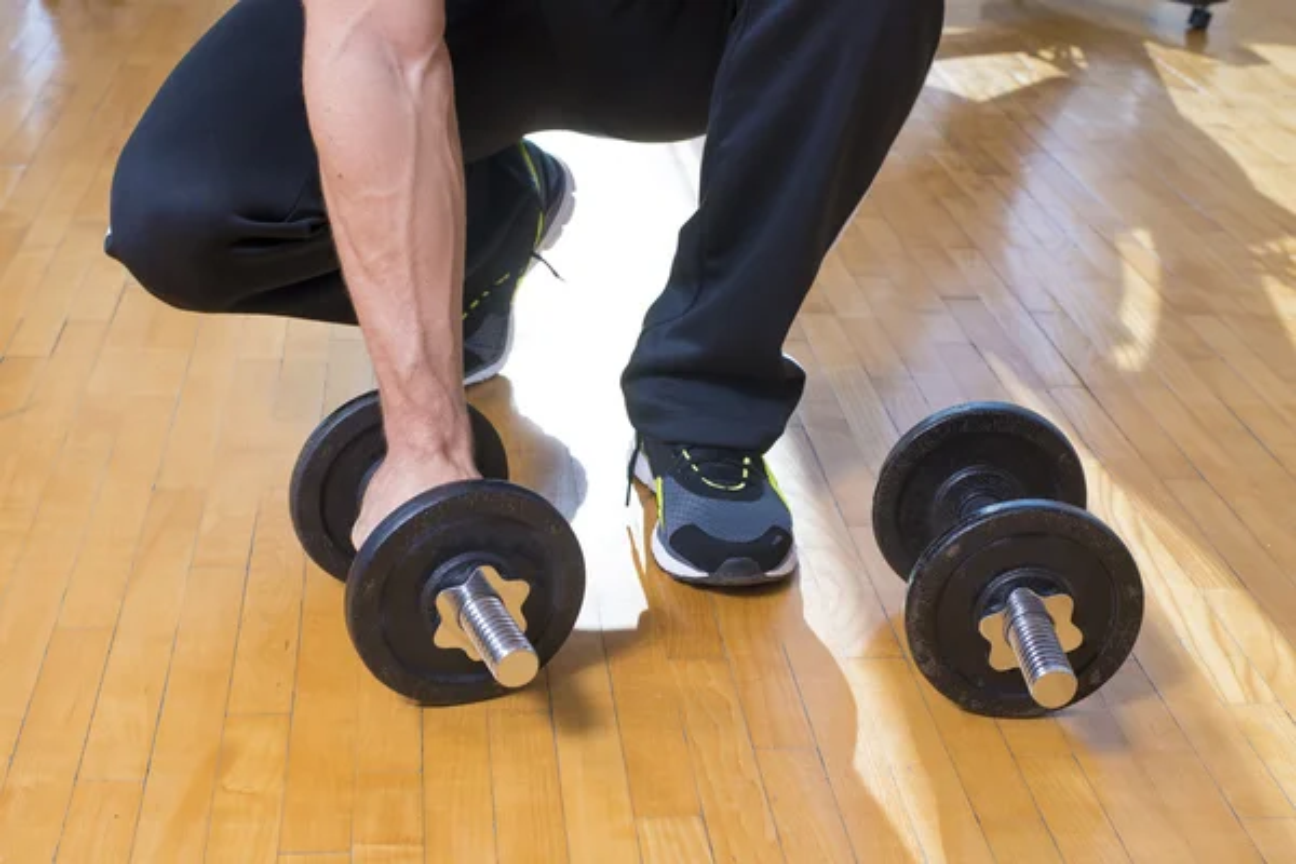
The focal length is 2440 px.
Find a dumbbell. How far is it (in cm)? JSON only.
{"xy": [1005, 562], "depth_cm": 181.1}
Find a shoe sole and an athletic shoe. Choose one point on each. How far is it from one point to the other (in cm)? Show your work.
Shoe sole: at (541, 249), depth ≈ 238.3 cm
Athletic shoe: at (515, 266), depth ≈ 232.3 cm
Difference in the image plane ≈ 3.0 cm
Depth difference = 238.3 − 232.3 = 6.0 cm
Distance = √(difference in the image plane² + depth difference²) = √(3.0² + 6.0²) = 6.7 cm
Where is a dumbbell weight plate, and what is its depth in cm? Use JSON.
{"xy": [1020, 564], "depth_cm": 181.4}
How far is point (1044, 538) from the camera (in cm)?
180.6
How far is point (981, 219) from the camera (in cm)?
283.8
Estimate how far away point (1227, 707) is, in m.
1.943
